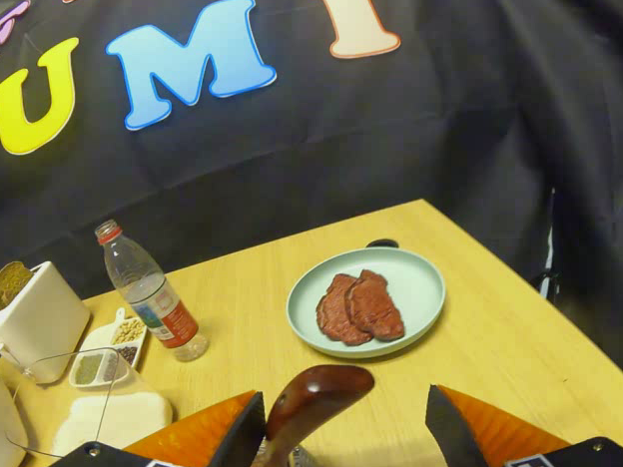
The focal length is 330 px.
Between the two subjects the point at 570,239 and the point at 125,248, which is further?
the point at 570,239

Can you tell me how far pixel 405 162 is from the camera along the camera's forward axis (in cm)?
70.2

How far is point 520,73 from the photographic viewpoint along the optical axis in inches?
21.73

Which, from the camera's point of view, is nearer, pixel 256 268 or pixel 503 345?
pixel 503 345

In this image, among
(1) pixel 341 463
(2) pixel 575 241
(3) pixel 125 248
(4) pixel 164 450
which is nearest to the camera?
(4) pixel 164 450

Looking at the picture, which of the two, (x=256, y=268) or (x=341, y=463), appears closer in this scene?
(x=341, y=463)

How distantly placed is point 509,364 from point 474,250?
0.229 meters

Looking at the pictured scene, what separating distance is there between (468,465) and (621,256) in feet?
2.174

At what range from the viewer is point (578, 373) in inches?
7.91

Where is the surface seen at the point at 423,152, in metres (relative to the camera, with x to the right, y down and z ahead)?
(0.253, -0.217, 0.694)

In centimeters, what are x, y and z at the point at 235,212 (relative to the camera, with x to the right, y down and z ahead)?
(-17.5, -5.7, 72.7)

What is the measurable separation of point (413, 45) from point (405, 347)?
70.6 cm

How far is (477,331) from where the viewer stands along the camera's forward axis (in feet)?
0.996

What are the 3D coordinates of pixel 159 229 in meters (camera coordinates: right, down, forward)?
(-0.367, -0.018, 0.720)

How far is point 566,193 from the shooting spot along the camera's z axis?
0.544m

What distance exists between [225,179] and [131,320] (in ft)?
1.276

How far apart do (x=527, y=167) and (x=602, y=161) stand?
0.214 metres

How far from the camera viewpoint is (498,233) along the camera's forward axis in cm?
71.8

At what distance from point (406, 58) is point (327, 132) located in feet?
0.898

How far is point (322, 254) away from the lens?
21.85 inches

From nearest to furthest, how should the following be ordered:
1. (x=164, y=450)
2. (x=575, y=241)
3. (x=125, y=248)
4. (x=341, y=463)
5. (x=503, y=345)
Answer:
(x=164, y=450) < (x=341, y=463) < (x=503, y=345) < (x=125, y=248) < (x=575, y=241)

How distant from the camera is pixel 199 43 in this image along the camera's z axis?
0.571 m

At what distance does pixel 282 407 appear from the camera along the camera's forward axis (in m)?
0.108
